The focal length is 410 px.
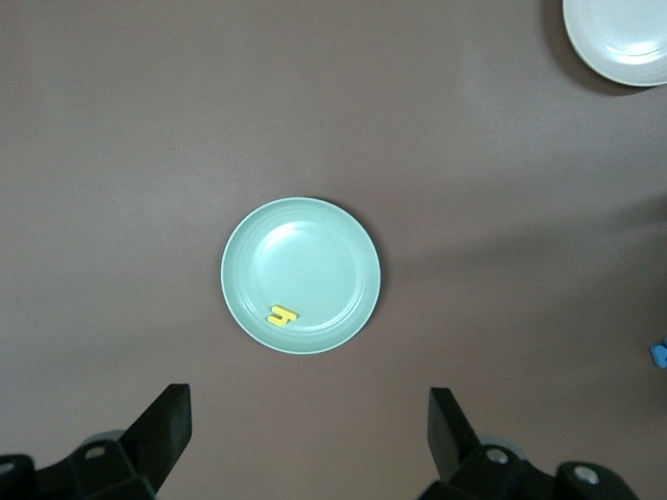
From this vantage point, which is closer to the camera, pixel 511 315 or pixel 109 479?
pixel 109 479

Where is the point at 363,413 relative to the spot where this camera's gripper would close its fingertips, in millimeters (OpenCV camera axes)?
(47, 157, 392)

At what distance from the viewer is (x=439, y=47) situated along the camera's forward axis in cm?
48.4

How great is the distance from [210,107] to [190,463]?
0.49 meters

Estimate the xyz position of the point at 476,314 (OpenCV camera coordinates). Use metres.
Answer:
(0.184, 0.079, 0.530)

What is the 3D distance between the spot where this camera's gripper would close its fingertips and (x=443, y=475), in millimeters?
58

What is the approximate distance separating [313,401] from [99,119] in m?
0.46

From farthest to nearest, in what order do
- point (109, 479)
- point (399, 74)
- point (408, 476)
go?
point (408, 476) > point (399, 74) > point (109, 479)

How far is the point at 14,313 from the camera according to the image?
1.810ft

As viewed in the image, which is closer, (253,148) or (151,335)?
(253,148)

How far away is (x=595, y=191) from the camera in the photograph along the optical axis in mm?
502

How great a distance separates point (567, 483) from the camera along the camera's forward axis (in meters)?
0.09

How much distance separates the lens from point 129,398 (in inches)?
22.26

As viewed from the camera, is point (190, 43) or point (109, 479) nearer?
point (109, 479)

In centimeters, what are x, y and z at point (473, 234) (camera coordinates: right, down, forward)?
(17.5, -2.5, 51.5)

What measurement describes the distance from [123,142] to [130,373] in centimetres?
31.4

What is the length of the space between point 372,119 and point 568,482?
461 mm

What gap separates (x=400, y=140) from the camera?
0.50 metres

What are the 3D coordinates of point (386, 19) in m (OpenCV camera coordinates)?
(0.059, -0.282, 0.481)

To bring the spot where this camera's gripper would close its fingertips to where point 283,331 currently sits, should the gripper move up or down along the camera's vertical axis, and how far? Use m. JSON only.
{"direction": "down", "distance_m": 0.040}

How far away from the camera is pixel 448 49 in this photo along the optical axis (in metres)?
0.48

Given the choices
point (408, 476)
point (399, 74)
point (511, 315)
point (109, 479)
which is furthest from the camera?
point (408, 476)

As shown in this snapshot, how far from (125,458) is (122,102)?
1.703 ft

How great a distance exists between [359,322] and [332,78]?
30.4 centimetres

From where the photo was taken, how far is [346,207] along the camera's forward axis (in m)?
0.52

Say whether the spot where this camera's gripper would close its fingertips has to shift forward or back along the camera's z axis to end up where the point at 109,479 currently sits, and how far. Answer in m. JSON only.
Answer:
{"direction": "back", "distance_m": 0.073}

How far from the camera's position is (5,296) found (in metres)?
0.55
